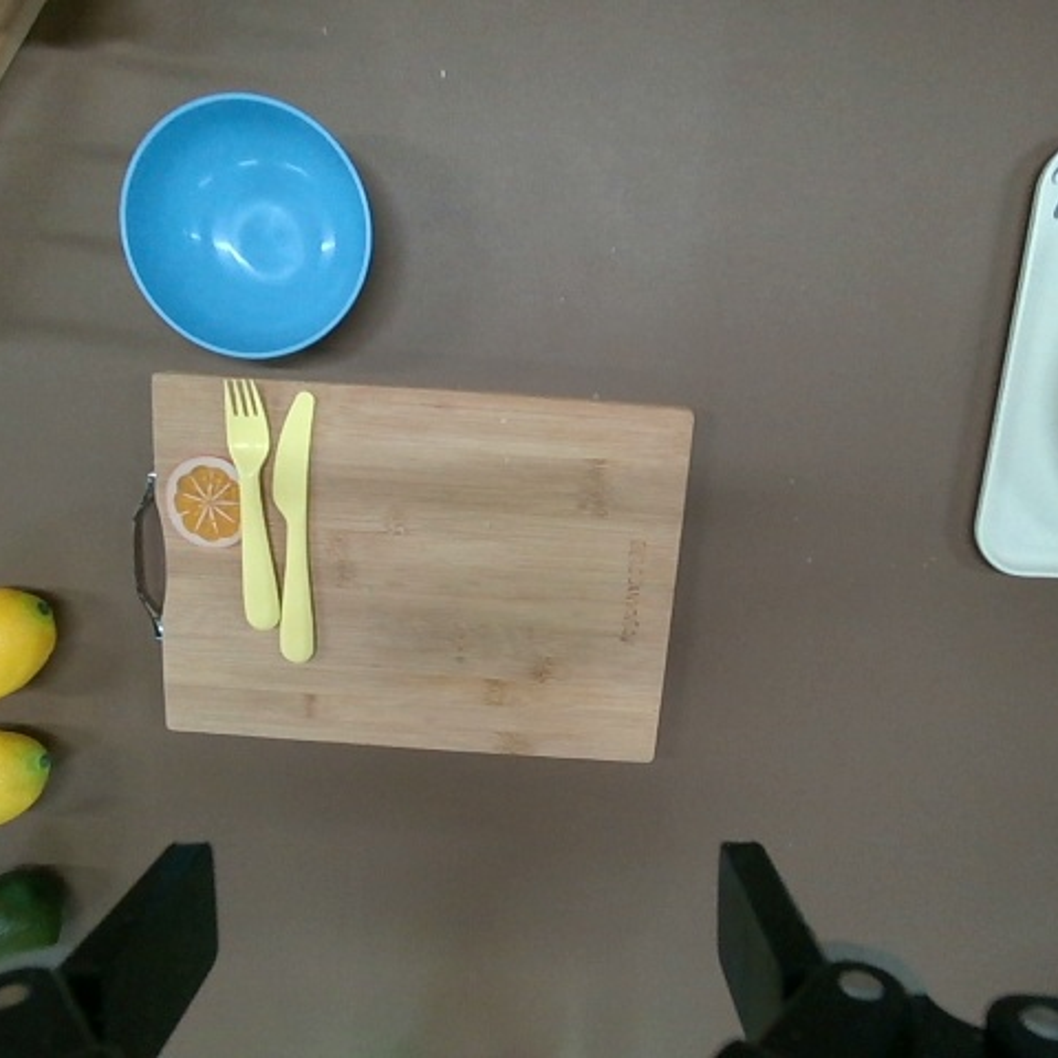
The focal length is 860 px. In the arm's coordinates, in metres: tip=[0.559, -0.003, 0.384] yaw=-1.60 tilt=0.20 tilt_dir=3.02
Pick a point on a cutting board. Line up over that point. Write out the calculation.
Cutting board: at (448, 574)
Going straight down, the gripper lands at: (515, 468)
Offset right in the image ≈ -0.043 m
Offset up in the image ≈ -0.066 m
Image right, in the arm's axes = (cos(yaw), sin(yaw)) = (cos(-1.60), sin(-1.60)) = (-0.029, -1.000)
Image up, in the arm's axes = (-sin(yaw), cos(yaw)) = (1.000, -0.029)
Move = offset right × image right + offset up × image up = -0.043 × (-0.029, -1.000) + (-0.066) × (1.000, -0.029) = (-0.065, 0.045) m
New position = tip + move = (0.559, -0.003) + (-0.065, 0.045) = (0.494, 0.042) m
Distance to move = √((-0.065)² + 0.045²) = 0.079 m
Lined up already (within 0.02 m)? 0.079 ≥ 0.02, so no
